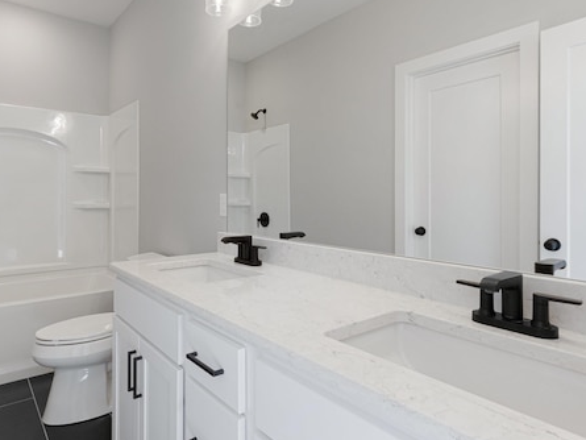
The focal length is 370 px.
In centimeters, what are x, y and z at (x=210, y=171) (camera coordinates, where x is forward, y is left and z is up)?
(209, 48, 28)

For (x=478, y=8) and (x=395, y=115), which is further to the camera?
(x=395, y=115)

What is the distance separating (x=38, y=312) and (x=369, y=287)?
2.36 metres

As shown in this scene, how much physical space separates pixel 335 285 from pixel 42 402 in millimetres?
2018

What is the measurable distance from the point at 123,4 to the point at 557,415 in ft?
12.3

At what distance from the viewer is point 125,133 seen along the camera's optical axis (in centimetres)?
312

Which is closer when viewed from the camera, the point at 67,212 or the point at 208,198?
the point at 208,198

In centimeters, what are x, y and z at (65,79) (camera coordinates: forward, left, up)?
(323, 215, 132)

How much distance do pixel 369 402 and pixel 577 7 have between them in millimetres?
956

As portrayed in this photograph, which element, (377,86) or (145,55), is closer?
(377,86)

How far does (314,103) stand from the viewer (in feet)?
4.96

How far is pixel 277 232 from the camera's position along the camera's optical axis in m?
1.70

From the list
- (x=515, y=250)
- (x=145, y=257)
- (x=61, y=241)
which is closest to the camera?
(x=515, y=250)

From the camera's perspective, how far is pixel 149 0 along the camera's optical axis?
8.73 feet

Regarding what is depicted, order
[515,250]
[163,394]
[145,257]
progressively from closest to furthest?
[515,250] → [163,394] → [145,257]

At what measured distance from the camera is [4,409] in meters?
2.02

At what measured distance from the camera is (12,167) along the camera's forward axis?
118 inches

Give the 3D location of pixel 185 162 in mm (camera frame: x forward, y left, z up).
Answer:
(2300, 697, 368)

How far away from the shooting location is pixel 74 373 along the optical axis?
1.97 m

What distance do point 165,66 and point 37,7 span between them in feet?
5.40

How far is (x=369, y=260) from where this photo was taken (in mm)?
1286

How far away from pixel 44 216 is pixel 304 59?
9.50ft

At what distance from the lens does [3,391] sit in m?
2.20
